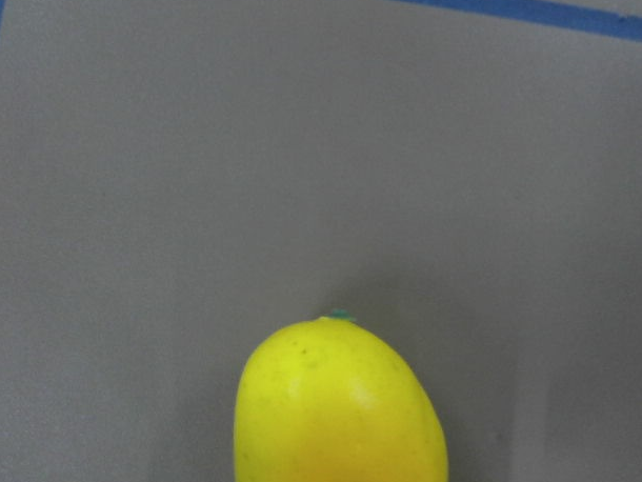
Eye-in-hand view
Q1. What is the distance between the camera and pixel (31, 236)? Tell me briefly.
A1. About 177mm.

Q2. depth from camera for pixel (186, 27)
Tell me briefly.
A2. Looks like 182mm.

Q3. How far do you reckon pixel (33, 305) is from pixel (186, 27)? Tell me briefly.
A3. Estimated: 117mm.

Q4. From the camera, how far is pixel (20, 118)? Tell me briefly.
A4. About 178mm from the camera.

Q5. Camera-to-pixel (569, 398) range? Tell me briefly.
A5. Roughly 180mm.

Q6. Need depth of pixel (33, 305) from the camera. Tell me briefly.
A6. The camera is 176mm from pixel (33, 305).

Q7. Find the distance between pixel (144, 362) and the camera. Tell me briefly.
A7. Approximately 176mm.

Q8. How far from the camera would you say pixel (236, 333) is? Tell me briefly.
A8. It's about 177mm away.

